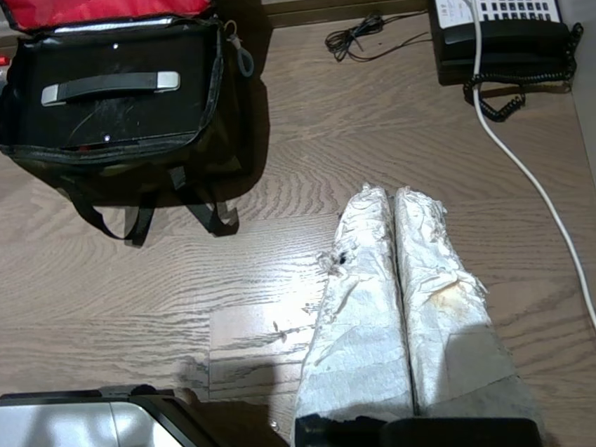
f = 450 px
> Depth to the bag located at x=118, y=168, please.
(A) 115.2 centimeters
(B) 18.9 centimeters
(C) 34.5 centimeters
(D) 63.1 centimeters
D
> If I'm looking through this camera, how far away is the point at x=550, y=396?
(A) 116.6 centimeters
(B) 57.1 centimeters
B
> Estimate the camera's range to the point at x=165, y=264.
(A) 114.0 centimeters
(B) 73.0 centimeters
(C) 178.3 centimeters
(D) 46.7 centimeters
B
> What's the depth to the case located at x=111, y=112?
(A) 65.1 centimeters
(B) 39.2 centimeters
A
> I need the depth offset of the point at x=7, y=335 relative to the point at x=171, y=81, please.
(A) 9.8 centimeters
(B) 6.4 centimeters
A
> How far are the bag located at x=118, y=168 and the case located at x=111, y=112 from each other?
(A) 5.6 centimeters
(B) 8.2 centimeters
B
> Which is more close to camera, the point at x=571, y=390 or the point at x=338, y=170?
(A) the point at x=338, y=170
(B) the point at x=571, y=390
B
